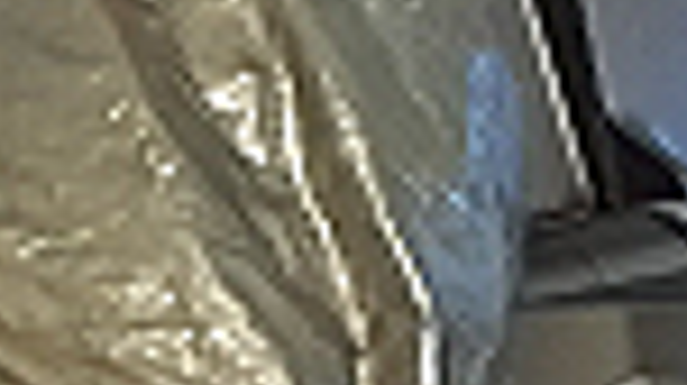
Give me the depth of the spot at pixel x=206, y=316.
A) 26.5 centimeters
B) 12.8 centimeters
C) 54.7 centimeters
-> B
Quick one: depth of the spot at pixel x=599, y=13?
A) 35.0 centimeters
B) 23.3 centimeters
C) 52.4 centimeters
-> C
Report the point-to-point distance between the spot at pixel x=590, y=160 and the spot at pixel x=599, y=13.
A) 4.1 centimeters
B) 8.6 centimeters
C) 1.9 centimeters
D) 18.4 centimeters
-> B
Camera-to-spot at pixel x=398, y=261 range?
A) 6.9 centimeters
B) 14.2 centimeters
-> B
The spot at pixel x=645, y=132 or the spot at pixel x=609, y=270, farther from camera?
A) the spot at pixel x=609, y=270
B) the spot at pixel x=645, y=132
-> B
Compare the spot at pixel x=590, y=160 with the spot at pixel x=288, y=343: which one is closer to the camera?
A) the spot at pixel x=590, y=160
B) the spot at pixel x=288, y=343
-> B
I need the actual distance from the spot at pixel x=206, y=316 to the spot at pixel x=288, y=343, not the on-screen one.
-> 1.4 centimeters.
